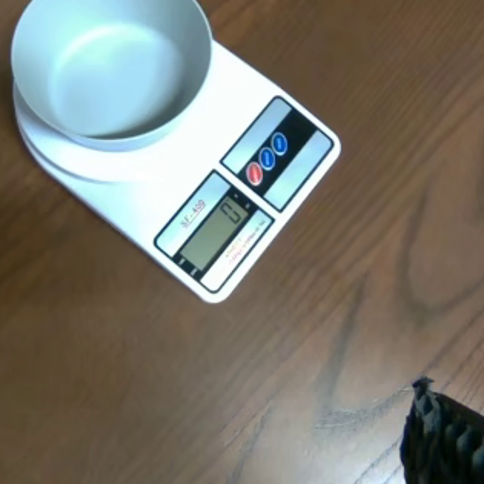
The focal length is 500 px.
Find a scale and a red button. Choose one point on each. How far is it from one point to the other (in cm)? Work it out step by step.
Scale: at (198, 194), depth ≈ 34.2 cm
Red button: at (254, 171), depth ≈ 34.9 cm
Offset in the image plane ≈ 4.2 cm
Depth offset = 34.9 − 34.2 = 0.7 cm
Total distance = √(offset in the image plane² + depth offset²) = √(4.2² + 0.7²) = 4.3 cm
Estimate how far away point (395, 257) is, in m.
0.355
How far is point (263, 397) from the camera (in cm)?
33.4
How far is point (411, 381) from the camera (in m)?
0.336
